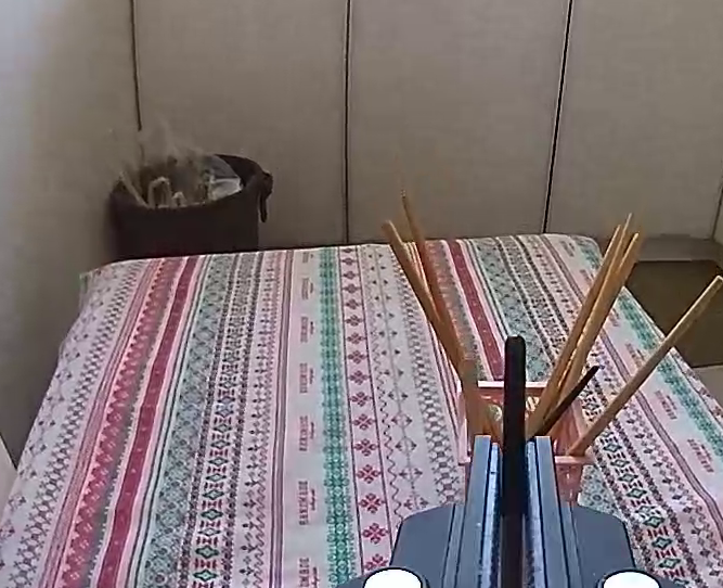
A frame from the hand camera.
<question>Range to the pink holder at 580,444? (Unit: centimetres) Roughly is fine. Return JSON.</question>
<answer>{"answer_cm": 35}</answer>
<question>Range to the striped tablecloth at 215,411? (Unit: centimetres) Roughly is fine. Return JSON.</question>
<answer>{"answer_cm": 54}</answer>
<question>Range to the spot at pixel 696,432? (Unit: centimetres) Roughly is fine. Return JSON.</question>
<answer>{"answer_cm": 49}</answer>
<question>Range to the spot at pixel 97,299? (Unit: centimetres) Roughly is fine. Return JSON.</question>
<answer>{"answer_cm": 68}</answer>
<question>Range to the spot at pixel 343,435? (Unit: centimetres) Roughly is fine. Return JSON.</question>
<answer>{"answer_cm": 52}</answer>
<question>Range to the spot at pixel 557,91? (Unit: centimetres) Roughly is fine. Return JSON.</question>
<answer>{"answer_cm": 117}</answer>
